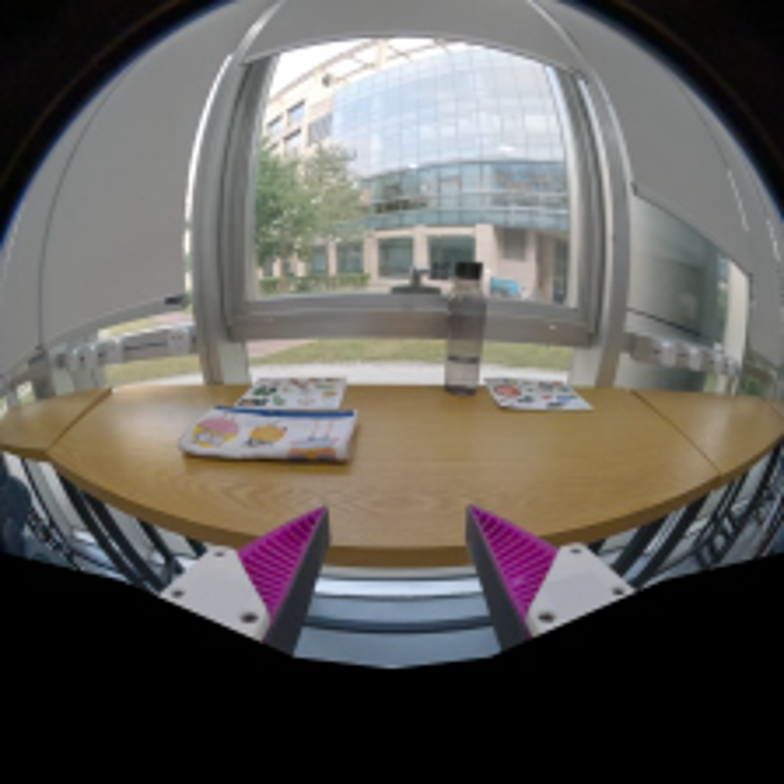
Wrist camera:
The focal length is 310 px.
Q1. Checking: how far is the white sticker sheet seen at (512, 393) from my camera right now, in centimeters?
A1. 58.7 centimeters

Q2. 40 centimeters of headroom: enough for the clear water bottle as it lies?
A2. yep

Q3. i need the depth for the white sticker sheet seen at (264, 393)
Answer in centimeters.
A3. 58.6 centimeters

